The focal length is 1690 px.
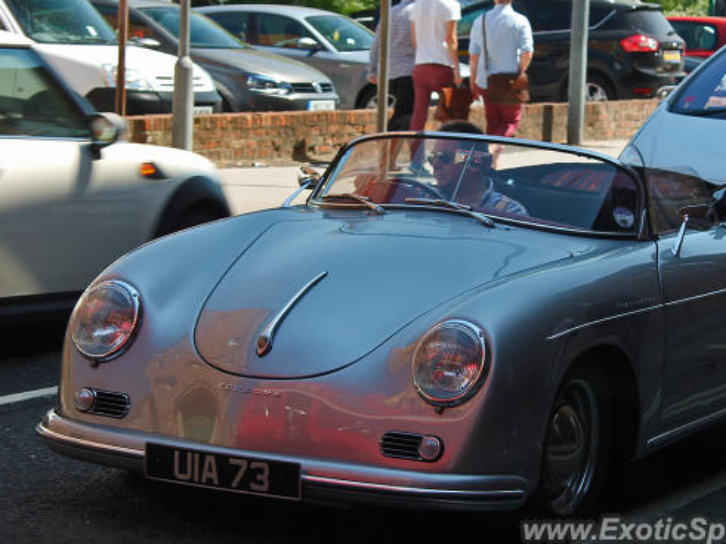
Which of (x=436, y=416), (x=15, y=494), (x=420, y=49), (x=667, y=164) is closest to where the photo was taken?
(x=436, y=416)

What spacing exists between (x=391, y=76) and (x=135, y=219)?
817cm

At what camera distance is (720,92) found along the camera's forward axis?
33.7 feet

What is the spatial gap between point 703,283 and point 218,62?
13.9m

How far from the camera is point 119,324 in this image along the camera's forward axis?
16.9 feet

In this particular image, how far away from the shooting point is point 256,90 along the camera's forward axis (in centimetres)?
1917

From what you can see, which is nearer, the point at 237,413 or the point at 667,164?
the point at 237,413

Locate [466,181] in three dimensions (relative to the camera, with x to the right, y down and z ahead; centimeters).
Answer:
(37, -32, 604)

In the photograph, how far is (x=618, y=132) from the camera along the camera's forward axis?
22.4 m

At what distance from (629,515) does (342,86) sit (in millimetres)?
16669

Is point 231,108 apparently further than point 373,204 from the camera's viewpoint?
Yes

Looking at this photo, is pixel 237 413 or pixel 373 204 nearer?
pixel 237 413

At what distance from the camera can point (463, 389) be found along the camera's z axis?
4674 millimetres

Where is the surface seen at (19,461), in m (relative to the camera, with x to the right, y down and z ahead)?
(-1.21, 0.67, 6.00)

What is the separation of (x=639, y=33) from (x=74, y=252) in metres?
17.6

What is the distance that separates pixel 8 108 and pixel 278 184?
7287 millimetres

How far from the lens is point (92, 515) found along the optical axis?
527 cm

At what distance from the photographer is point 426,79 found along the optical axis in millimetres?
15606

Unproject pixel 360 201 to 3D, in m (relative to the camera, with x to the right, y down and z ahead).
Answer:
(-0.01, -0.25, 6.02)

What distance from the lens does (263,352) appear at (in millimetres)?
4878

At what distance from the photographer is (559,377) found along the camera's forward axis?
4.89m

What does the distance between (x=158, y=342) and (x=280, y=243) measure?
625mm

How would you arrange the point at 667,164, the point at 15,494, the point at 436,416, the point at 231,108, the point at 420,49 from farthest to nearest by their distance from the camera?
1. the point at 231,108
2. the point at 420,49
3. the point at 667,164
4. the point at 15,494
5. the point at 436,416
